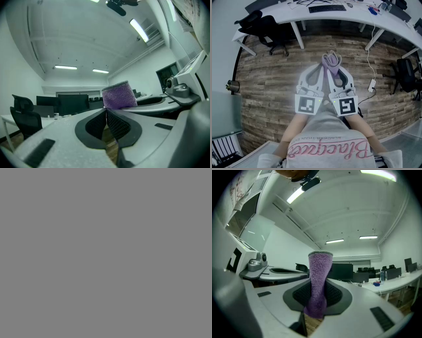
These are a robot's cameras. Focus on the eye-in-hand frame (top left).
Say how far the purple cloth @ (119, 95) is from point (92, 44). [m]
2.926 metres
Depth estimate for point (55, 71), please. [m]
3.197 metres
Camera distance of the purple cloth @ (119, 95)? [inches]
4.1 inches
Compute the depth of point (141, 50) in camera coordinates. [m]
2.561 metres
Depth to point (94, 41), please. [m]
2.103 metres
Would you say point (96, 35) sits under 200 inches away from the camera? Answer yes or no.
Yes
